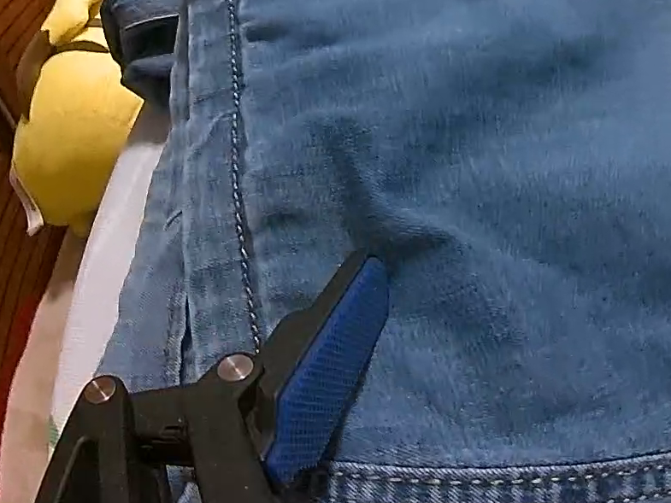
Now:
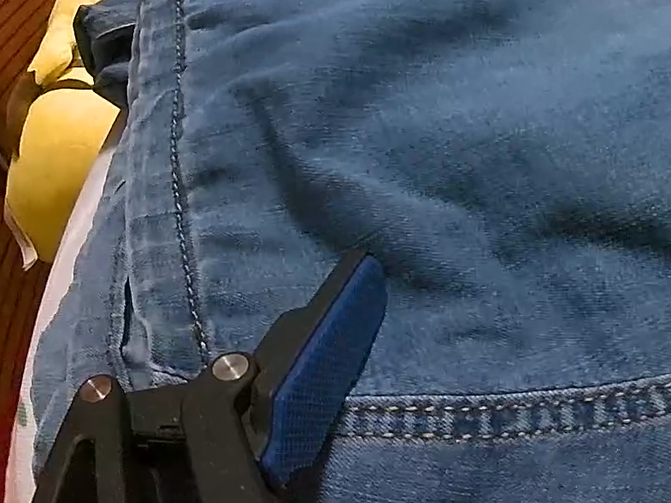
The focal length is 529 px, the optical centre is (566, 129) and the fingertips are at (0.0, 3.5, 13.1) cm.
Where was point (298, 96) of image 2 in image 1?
[385, 139]
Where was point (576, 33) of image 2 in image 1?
[656, 80]
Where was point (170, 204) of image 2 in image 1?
[234, 250]
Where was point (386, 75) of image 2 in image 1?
[476, 119]
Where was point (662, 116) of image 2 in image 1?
out of view
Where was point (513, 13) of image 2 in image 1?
[598, 55]
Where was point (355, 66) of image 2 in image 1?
[445, 108]
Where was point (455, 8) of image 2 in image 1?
[542, 47]
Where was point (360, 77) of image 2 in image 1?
[450, 121]
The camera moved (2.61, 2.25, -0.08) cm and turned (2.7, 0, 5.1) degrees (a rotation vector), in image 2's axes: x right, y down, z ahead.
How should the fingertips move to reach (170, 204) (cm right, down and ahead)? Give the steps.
Match in image 1: (234, 250)
Lens distortion: too large to triangulate
Estimated depth ≈ 10.9 cm
Right of the camera ≈ -10.4 cm
Down from the camera ≈ 2.0 cm
Offset = (right, down, depth) − fingertips = (-10.4, 2.0, 10.9) − (0.0, 3.5, 13.1) = (-10.4, -1.5, -2.2) cm
Is that point where the fingertips would close? no
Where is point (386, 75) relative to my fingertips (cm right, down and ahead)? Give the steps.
Match in image 1: (476, 119)
Lens distortion: small
Corrected for the turn = (476, 119) rotated by (-2.7, 0, -5.1) degrees = (477, 152)
Disparity in x = 477 − 386 = 91 px
Pixels from centre = 477 − 566 = -89 px
Depth = (focal length × move right − pixels from centre × move ahead) ÷ disparity = (529 × 2.61 − (-89) × (-0.08)) ÷ 91 = (1380.69 − 7.12) ÷ 91 = 1373.57 ÷ 91 = 15.1 cm
Right of the camera ≈ -5.4 cm
Down from the camera ≈ -1.6 cm
Offset = (right, down, depth) − fingertips = (-5.4, -1.6, 15.1) − (0.0, 3.5, 13.1) = (-5.4, -5.1, 2.0) cm
Is that point where the fingertips would close? no
